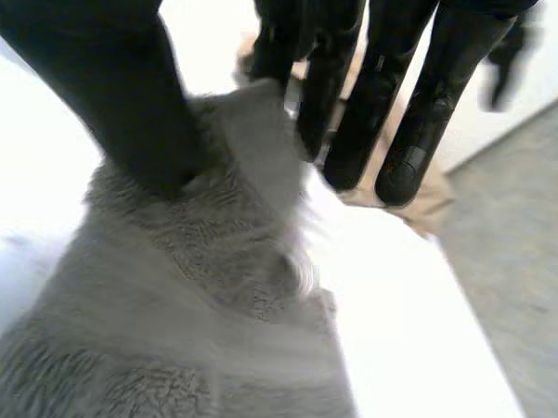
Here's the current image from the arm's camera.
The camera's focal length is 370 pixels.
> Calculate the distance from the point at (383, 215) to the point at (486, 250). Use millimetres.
They're about 223mm apart.
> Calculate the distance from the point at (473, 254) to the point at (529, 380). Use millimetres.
They're about 228mm apart.
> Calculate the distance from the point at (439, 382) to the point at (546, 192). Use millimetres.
They're about 438mm apart.
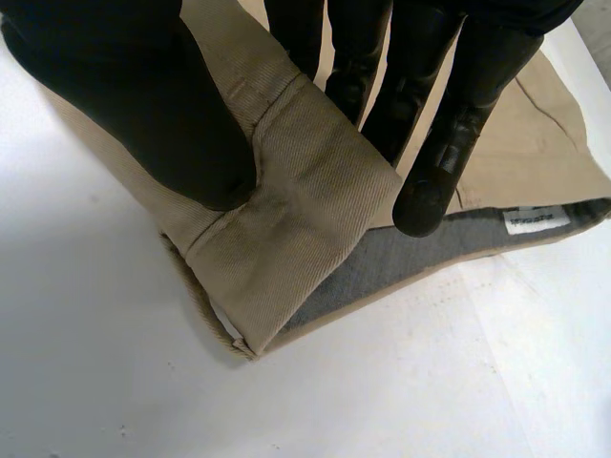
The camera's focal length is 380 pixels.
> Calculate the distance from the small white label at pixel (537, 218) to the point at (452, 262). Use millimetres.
They're about 118mm apart.
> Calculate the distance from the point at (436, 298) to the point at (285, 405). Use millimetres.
They're about 103mm apart.
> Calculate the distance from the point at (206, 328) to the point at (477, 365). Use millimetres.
They're about 150mm apart.
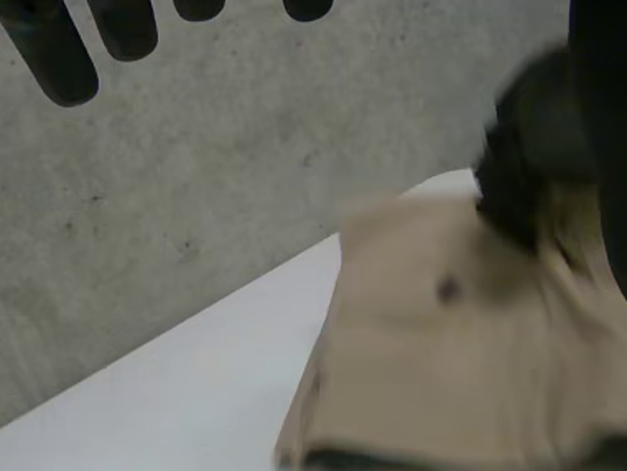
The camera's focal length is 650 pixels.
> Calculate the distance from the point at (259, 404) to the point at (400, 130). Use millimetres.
They're about 553mm apart.
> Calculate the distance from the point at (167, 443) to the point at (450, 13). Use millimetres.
They're about 785mm apart.
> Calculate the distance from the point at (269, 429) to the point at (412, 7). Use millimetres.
They're about 701mm apart.
